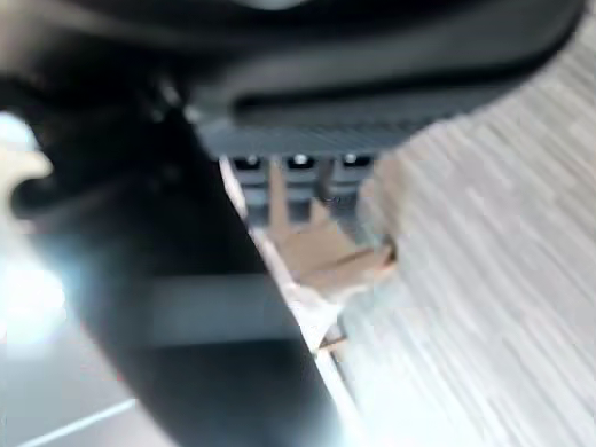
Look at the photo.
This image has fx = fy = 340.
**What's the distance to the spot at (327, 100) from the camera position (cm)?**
Approx. 6.4 cm

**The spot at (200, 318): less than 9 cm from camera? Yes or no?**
Yes

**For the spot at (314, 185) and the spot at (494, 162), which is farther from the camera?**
The spot at (494, 162)

